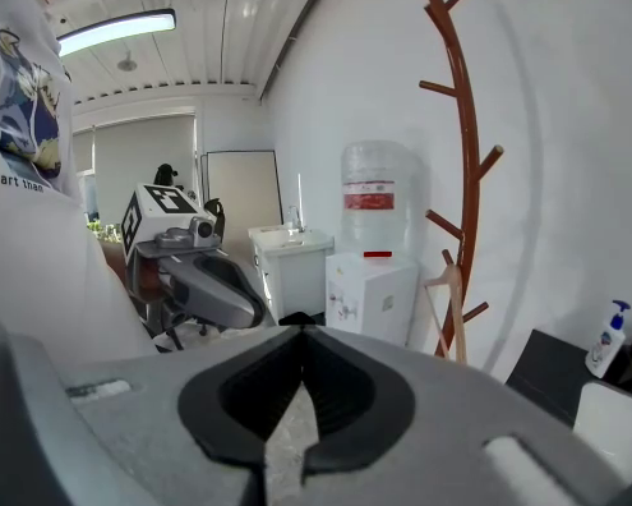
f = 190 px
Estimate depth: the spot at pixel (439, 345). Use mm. 422 mm.
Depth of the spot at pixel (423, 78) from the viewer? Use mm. 499 mm.
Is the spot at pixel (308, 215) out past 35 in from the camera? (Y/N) Y.
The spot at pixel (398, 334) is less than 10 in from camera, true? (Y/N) N.
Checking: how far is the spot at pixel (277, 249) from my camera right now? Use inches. 48.1 in.
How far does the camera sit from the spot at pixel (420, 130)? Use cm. 59.7 cm.
